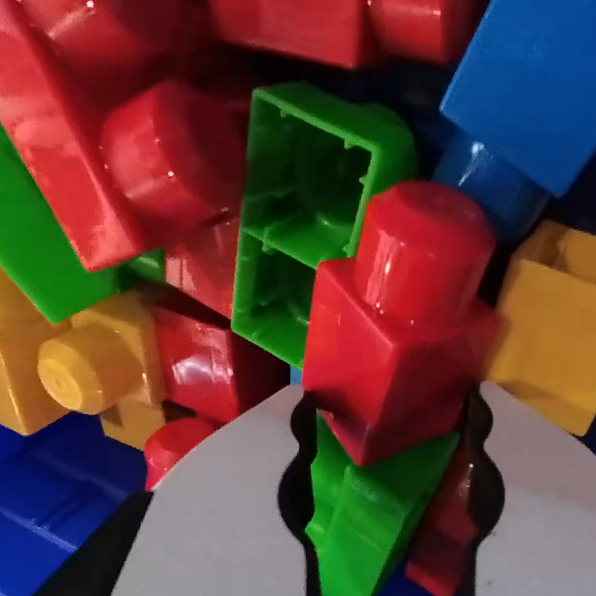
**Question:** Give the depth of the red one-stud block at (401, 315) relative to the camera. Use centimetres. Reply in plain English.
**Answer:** The red one-stud block at (401, 315) sits 11 cm from the camera.

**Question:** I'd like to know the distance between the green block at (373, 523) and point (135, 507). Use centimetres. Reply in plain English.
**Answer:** distance from the green block at (373, 523) to point (135, 507) is roughly 7 cm

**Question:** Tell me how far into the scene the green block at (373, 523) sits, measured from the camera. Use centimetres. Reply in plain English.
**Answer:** The estimated depth of the green block at (373, 523) from the camera is 13 cm.

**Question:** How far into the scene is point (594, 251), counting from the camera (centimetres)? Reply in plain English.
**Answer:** The distance from the camera to point (594, 251) is 13 cm.

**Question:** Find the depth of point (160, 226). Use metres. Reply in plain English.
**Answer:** The camera sees point (160, 226) at a depth of 0.14 m.

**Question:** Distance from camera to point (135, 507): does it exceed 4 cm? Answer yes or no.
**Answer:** Yes

